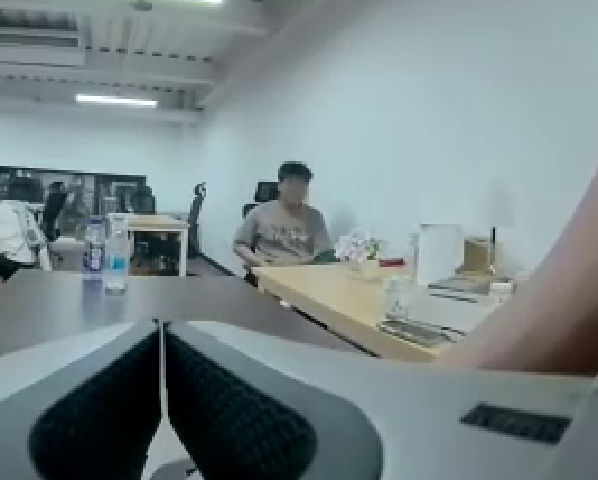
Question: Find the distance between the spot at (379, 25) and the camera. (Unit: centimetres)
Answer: 210

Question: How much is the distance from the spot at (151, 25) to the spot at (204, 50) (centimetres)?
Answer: 96

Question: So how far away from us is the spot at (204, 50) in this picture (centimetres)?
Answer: 397

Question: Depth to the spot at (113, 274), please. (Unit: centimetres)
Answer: 91

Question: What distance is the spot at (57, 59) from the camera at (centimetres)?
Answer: 289

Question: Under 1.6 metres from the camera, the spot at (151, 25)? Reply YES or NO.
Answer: NO

